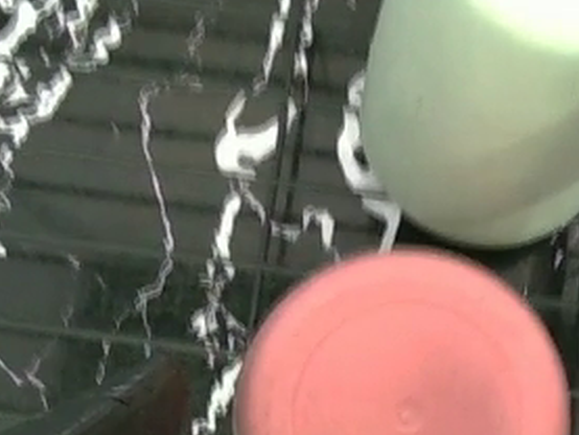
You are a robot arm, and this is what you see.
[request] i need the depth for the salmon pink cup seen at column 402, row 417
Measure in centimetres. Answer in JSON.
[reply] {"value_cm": 12.5}
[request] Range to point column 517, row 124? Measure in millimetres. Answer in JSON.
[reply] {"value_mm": 166}
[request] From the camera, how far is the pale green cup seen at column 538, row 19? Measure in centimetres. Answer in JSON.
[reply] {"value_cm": 14.1}
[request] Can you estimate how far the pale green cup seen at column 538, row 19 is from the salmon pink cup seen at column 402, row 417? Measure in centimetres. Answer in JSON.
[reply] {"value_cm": 7.3}
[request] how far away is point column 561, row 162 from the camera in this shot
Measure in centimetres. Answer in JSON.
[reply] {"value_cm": 18.3}
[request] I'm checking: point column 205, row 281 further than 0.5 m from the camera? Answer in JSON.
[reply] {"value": false}
